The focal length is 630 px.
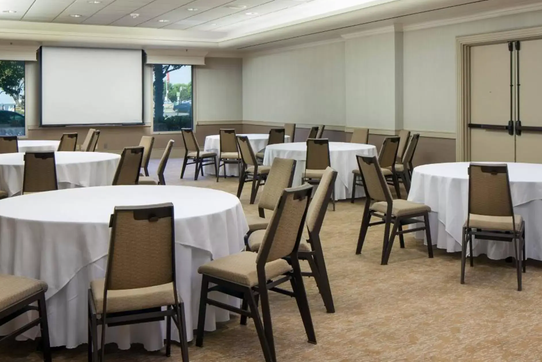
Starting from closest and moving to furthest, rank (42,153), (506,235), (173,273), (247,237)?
(173,273), (247,237), (506,235), (42,153)

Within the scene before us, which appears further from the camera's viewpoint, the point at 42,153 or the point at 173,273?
the point at 42,153

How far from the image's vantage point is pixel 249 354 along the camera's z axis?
11.3 ft

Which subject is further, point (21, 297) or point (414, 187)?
point (414, 187)

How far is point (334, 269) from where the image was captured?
527 centimetres

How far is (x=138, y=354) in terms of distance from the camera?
3451 mm

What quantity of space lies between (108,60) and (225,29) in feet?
9.65

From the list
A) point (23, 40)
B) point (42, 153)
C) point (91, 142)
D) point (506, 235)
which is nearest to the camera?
point (506, 235)

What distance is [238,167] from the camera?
12.0 metres

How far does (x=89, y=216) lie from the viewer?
3476 millimetres

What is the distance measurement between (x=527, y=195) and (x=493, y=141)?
4536 mm

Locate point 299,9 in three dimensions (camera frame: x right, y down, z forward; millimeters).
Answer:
(527, -3168, 11618)

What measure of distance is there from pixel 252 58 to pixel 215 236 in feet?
43.4

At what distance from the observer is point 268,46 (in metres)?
14.8

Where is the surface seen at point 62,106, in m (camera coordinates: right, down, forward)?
(-4.86, -1.74, 14.65)

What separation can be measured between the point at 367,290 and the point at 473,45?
622 cm

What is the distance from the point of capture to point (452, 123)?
32.9ft

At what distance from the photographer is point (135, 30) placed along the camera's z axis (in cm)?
1393

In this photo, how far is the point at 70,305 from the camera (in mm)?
3370

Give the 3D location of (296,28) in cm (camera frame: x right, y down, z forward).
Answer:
(47, -282, 1166)

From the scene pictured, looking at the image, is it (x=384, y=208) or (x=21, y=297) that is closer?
(x=21, y=297)

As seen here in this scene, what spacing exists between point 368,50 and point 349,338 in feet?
28.3

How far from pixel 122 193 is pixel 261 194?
3.51 feet
